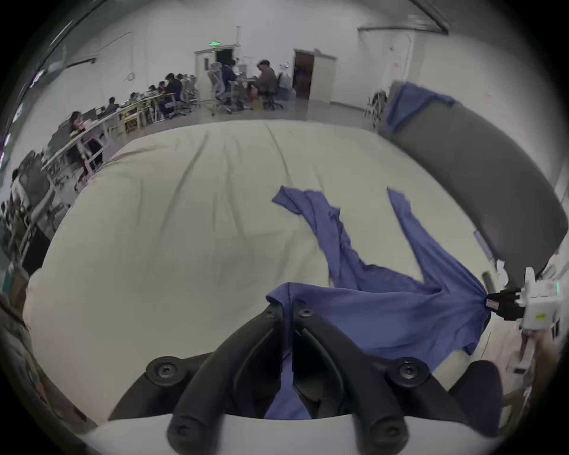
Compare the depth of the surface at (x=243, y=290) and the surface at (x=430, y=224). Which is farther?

The surface at (x=430, y=224)

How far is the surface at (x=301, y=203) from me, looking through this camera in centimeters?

Around 43.1 cm

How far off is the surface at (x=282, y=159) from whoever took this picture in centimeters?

Around 59.5 cm

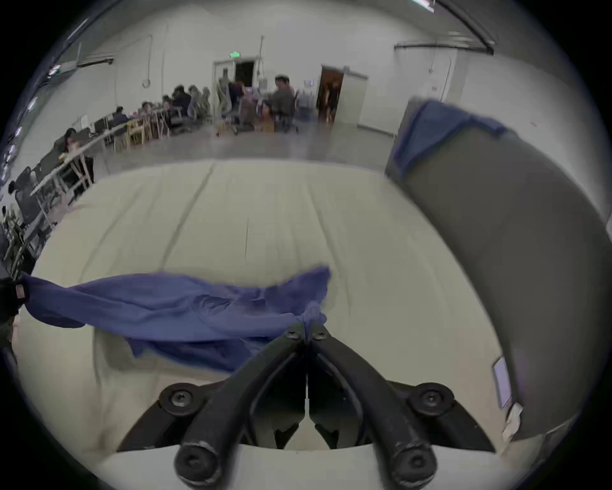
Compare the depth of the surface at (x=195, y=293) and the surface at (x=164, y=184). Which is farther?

The surface at (x=164, y=184)

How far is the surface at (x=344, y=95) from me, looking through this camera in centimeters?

Around 488.0 cm

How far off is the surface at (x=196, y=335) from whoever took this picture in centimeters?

Around 18.8 cm

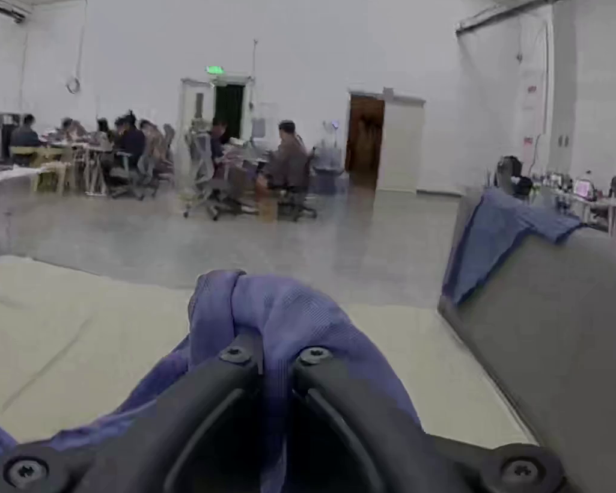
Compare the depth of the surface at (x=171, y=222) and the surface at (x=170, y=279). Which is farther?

The surface at (x=171, y=222)

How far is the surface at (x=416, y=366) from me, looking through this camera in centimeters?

Around 100.0 cm

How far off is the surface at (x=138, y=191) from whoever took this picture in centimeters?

Around 458.0 cm

